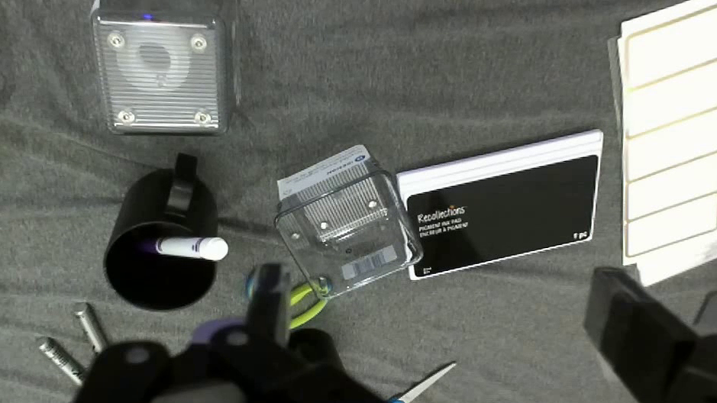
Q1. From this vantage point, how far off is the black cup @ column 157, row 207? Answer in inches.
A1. 16.7 inches.

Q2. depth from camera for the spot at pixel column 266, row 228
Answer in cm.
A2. 54.3 centimetres.

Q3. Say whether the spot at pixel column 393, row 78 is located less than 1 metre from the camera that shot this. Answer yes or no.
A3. Yes.

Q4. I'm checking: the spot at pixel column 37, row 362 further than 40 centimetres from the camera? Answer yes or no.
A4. Yes.

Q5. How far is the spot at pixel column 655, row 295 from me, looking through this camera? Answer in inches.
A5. 26.3 inches.

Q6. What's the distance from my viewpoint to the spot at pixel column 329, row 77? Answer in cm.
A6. 47.6 centimetres.

